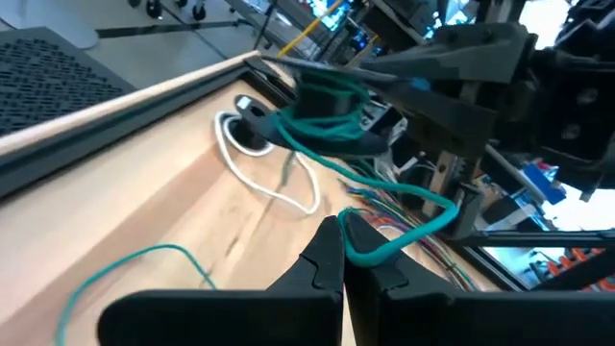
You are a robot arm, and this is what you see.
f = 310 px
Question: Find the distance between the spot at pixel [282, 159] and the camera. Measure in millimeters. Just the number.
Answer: 428

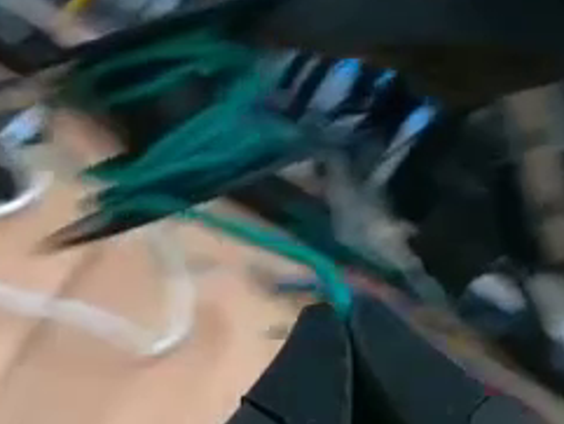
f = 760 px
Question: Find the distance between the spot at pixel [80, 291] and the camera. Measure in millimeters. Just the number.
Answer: 327

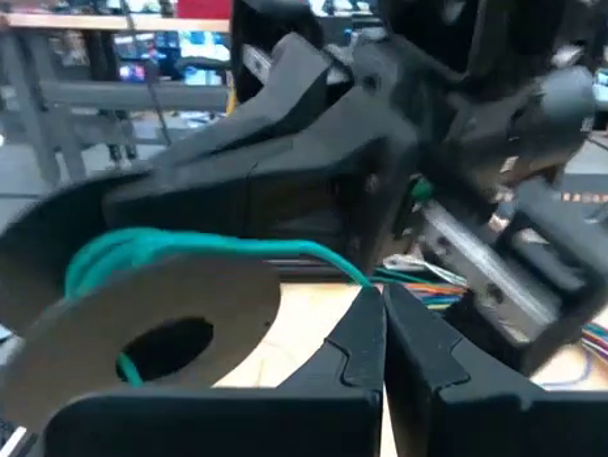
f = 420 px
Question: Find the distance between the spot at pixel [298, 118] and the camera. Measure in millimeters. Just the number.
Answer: 141

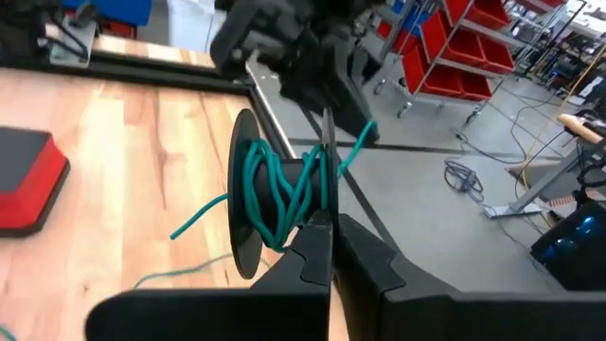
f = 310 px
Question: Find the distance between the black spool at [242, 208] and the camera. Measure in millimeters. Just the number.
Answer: 119

